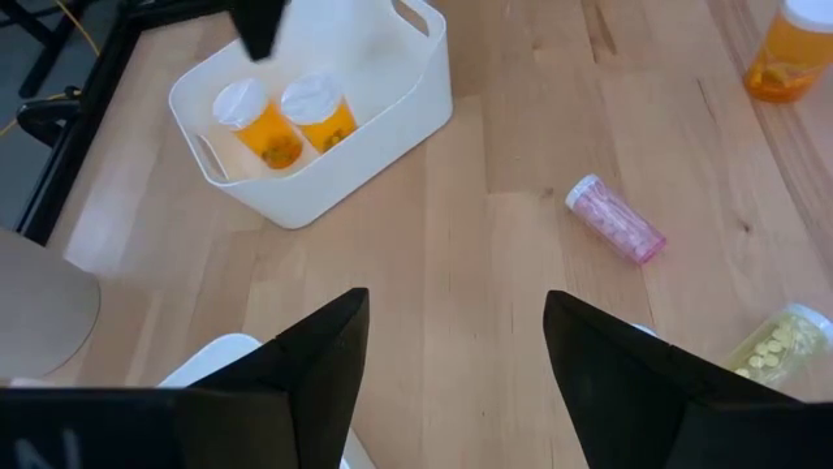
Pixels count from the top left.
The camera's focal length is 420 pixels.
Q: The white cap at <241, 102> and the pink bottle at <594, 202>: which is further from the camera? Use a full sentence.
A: Comparing how far the white cap at <241, 102> and the pink bottle at <594, 202> are from the camera, the farther is the white cap.
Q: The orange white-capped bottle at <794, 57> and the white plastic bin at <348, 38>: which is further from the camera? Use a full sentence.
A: Comparing how far the orange white-capped bottle at <794, 57> and the white plastic bin at <348, 38> are from the camera, the farther is the white plastic bin.
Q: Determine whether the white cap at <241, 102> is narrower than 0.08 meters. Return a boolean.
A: true
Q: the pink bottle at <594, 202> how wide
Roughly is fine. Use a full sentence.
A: The breadth of the pink bottle at <594, 202> is about 0.02 meters.
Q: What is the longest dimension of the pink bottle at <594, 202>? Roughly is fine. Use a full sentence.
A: In the real world, the longest dimension of the pink bottle at <594, 202> is about 0.06 meters.
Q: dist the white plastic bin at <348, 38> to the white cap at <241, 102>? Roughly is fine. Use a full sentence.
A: The estimated distance from the white cap at <241, 102> to the white plastic bin at <348, 38> is 0.14 meters.
